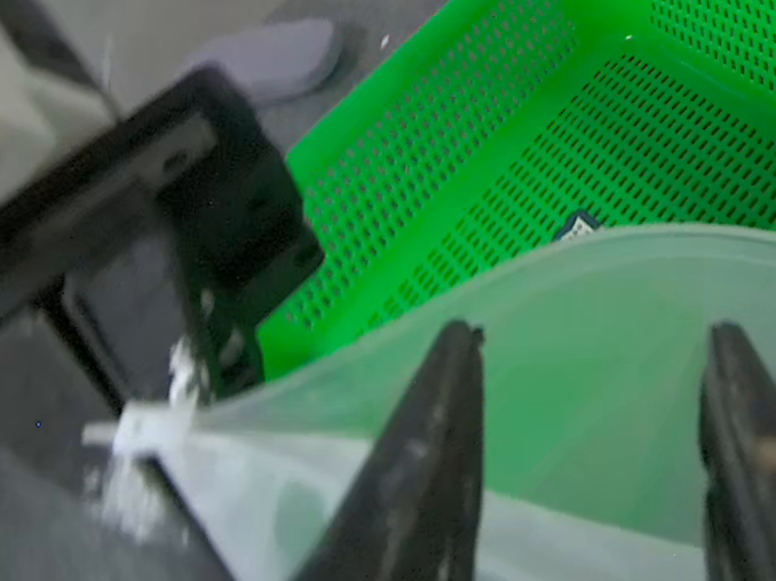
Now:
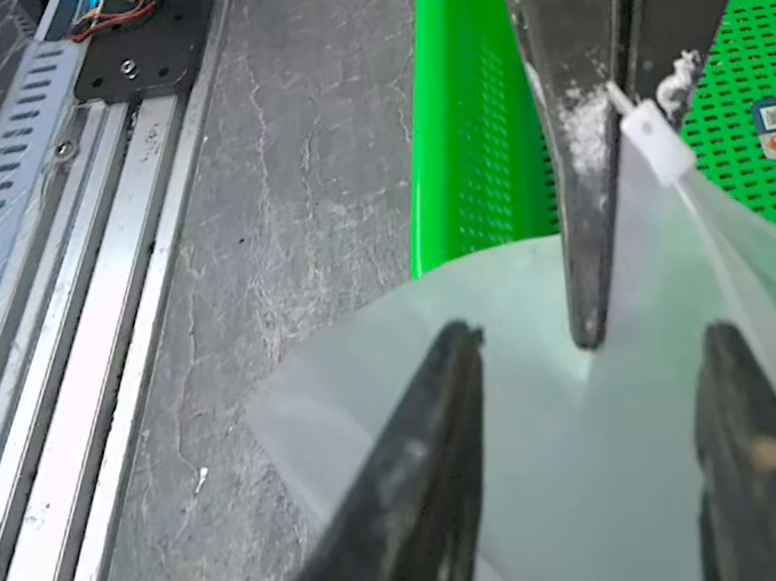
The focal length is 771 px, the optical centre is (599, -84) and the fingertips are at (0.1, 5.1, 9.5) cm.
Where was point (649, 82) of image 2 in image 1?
[160, 394]
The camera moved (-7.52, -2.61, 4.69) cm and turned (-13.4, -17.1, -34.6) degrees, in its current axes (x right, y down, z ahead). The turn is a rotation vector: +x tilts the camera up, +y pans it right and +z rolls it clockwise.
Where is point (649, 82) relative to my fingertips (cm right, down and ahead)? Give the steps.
Same point in image 1: (160, 394)
Lens distortion: small
Without the rotation = (160, 394) rotated by (13.4, 17.1, 34.6) degrees = (333, -64)
Disparity in x = 333 - 649 = -316 px
Pixels from centre = 333 - 599 = -266 px
Depth = (focal length * move right - pixels from centre * move ahead) / disparity = (771 * (-7.52) - (-266) * 4.69) / (-316) = (-5797.92 - (-1247.54)) / (-316) = -4550.38 / (-316) = 14.4 cm
Right of the camera ≈ 0.9 cm
Down from the camera ≈ 2.9 cm
Offset = (right, down, depth) - fingertips = (0.9, 2.9, 14.4) - (0.1, 5.1, 9.5) = (0.8, -2.2, 4.9) cm
Is that point where the fingertips would close? no
